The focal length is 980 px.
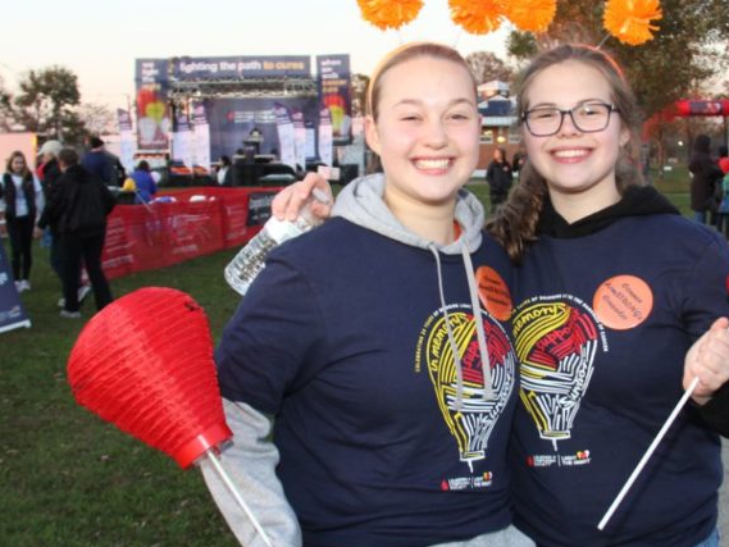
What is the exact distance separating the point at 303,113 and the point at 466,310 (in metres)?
55.7

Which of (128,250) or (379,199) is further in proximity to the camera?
(128,250)

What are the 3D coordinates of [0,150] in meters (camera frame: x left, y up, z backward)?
(13.24, 4.50, -37.06)

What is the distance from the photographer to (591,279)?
211 cm

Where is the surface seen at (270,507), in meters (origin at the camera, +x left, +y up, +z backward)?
(0.18, -0.45, -1.89)

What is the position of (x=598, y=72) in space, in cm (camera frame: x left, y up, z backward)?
(-55, 47, -226)

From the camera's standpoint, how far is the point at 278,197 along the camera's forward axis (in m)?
2.46

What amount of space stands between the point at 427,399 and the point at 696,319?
2.00 ft

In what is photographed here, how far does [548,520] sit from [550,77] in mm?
1015

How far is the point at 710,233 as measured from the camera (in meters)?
2.16

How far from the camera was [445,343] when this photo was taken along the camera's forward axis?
197 cm

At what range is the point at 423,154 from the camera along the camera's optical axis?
209cm

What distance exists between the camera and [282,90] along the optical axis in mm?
57115

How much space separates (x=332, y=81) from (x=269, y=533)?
55.3m

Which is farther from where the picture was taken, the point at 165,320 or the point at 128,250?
the point at 128,250

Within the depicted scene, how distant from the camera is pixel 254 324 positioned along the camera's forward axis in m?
1.92

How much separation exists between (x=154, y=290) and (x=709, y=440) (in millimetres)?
1251

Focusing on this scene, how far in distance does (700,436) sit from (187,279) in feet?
43.6

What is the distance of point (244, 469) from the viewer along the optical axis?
1.92 m

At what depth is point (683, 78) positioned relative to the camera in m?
30.0
